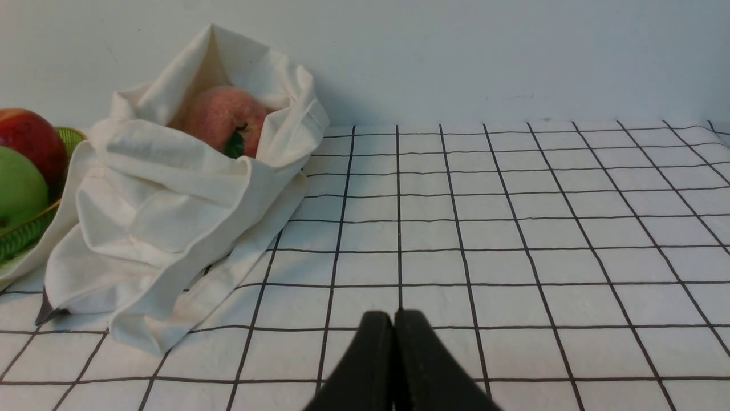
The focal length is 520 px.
[request] What distance is the bag near x=165, y=217 from the camera at, in meters?
[reply] 0.37 m
[request] How much is the distance from the bag near x=165, y=217 to the spot at x=36, y=79, in meters?
[reply] 0.36 m
[request] How far away does the spot at x=248, y=182 sit from the point where this was shot, in meters?
[reply] 0.37 m
[request] If I'm looking through this camera, how far away is the spot at x=244, y=253, in meters?
[reply] 0.40 m
[request] I'd like the distance from the camera to the spot at x=262, y=98. [meters]
[reply] 0.53 m
[request] Work out how far the spot at x=646, y=127 is from the camera's viewpoint. [meters]
[reply] 0.56 m
[request] Can you tell me which is farther away, the spot at x=36, y=79 or the spot at x=482, y=291?
[reply] the spot at x=36, y=79
